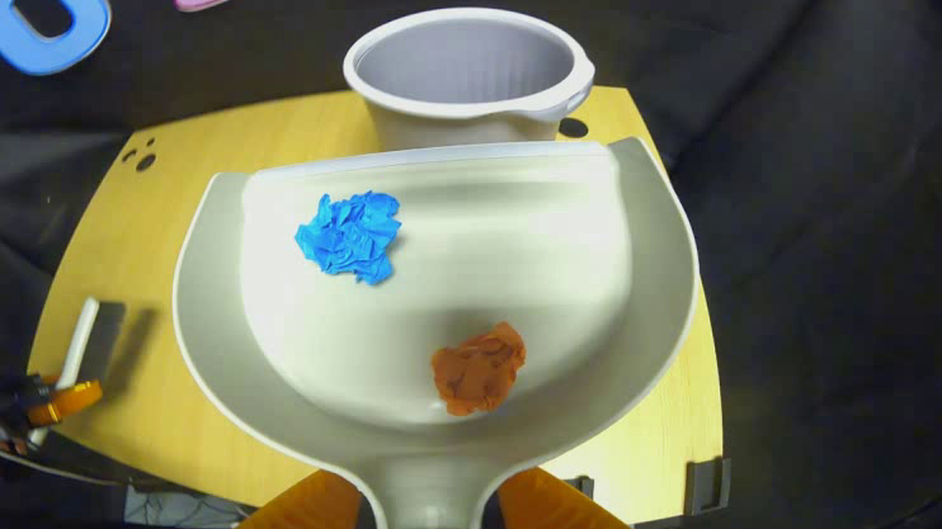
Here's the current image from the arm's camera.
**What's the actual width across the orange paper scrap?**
Looks like 3.5 centimeters.

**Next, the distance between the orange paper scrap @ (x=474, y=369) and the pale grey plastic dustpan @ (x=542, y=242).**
It's about 6.6 centimeters.

